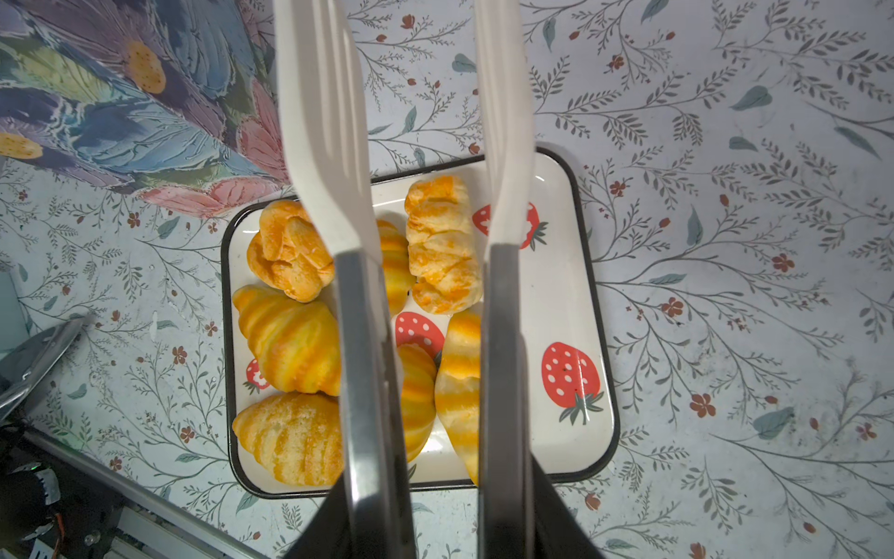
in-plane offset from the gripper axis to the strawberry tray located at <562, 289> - right 4.2in / down 2.0in
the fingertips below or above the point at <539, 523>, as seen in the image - above
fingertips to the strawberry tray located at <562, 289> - 8.4in
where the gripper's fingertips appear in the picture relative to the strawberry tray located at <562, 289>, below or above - below
